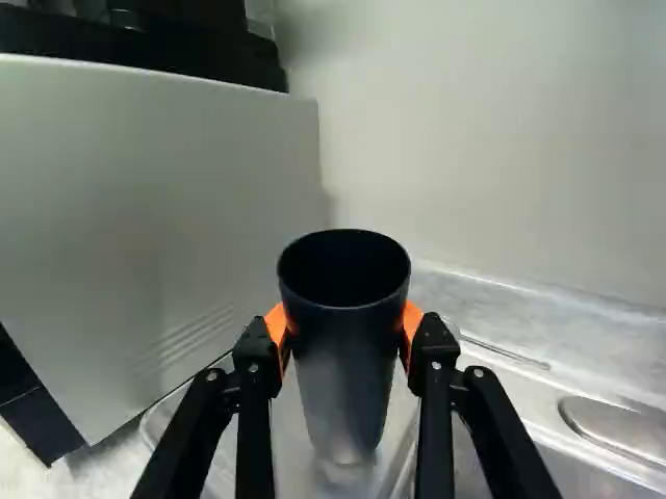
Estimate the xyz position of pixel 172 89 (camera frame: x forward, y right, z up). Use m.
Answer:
(0.204, -0.142, 0.141)

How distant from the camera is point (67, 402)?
190mm

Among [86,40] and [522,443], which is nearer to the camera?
[522,443]

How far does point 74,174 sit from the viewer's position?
166 millimetres

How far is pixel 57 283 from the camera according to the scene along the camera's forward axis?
0.171m

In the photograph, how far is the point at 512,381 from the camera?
0.985ft

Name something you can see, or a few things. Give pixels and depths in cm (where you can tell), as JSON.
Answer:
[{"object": "clear tray", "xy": [155, 424]}, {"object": "dark cup", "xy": [343, 365]}, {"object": "microwave", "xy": [155, 228], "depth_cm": 21.7}]

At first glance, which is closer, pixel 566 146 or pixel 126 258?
pixel 126 258

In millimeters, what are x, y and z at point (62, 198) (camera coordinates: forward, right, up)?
(164, -190, 42)

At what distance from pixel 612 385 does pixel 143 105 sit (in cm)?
56.0

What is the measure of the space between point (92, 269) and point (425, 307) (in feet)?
1.301

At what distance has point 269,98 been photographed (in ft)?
0.920

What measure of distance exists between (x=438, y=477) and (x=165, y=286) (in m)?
0.257

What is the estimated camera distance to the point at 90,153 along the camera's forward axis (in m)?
0.171

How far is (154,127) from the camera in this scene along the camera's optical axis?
19.9cm

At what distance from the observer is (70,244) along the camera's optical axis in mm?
173

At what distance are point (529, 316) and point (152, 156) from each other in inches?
17.78

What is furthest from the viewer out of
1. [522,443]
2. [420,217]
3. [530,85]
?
[420,217]
